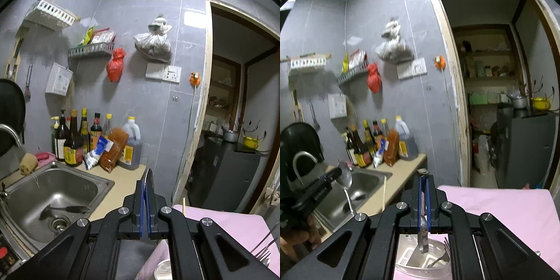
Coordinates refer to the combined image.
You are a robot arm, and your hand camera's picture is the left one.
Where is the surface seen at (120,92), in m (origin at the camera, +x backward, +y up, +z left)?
(-0.677, 0.254, 0.103)

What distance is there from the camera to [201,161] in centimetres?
143.2

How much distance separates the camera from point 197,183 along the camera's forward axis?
140.7 cm

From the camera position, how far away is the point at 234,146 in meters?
1.064

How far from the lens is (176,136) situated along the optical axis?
664 millimetres

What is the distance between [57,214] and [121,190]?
316 millimetres

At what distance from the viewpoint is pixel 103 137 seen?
0.666 metres

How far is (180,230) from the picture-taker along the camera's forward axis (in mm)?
56

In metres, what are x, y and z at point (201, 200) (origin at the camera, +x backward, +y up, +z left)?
(-1.167, -0.620, -0.636)

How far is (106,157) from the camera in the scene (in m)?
0.604

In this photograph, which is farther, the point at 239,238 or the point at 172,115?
the point at 172,115

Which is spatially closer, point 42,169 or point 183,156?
point 42,169

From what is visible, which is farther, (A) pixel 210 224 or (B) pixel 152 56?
(B) pixel 152 56

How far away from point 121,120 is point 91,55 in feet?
1.414

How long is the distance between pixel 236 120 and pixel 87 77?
1937 millimetres

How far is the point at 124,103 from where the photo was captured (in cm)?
68.4

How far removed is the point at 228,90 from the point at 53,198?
2.372 meters

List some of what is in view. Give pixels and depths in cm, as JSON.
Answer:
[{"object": "metal spoon", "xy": [148, 175], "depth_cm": 13.0}, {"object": "steel sink", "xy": [59, 189], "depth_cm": 53.4}, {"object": "open doorway", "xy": [242, 129], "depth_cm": 141.5}]
